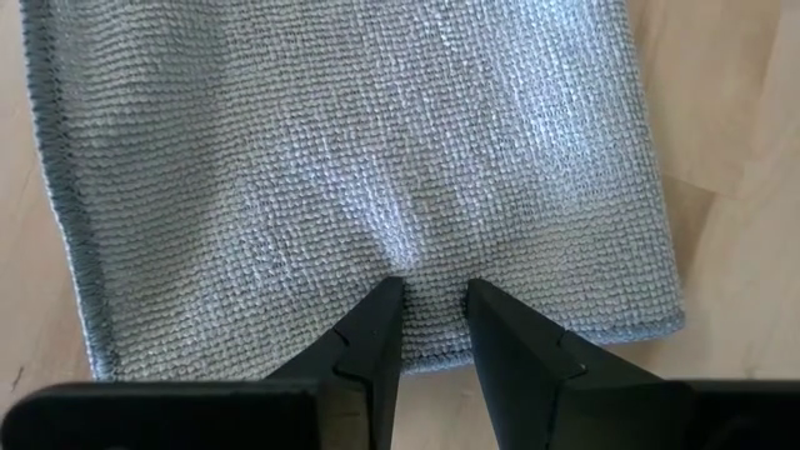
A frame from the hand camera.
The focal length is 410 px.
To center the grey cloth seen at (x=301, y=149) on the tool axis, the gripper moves 0.036 m to the left and 0.039 m up.
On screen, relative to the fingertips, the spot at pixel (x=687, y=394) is lower.
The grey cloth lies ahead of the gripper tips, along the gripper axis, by 0.008 m.
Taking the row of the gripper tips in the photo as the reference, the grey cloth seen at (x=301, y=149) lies above it.
